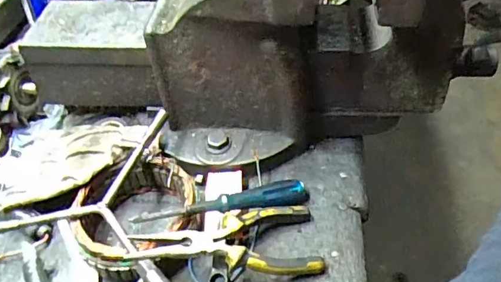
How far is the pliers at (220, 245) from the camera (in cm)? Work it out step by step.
Opposite edges: (126, 258), (323, 259)
Real size across the view ≈ 20.0 cm
Apparent size = √((323 - 126)² + (259 - 258)²) = 197 px
Focal length ≈ 460 px
Distance = focal length · real size / apparent size = 460 · 20.0 / 197 = 46.7 cm
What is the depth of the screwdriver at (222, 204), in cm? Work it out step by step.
Opposite edges: (130, 218), (309, 198)
Real size across the view ≈ 19.4 cm
Apparent size = √((309 - 130)² + (218 - 198)²) = 180 px
Distance = focal length · real size / apparent size = 460 · 19.4 / 180 = 49.6 cm
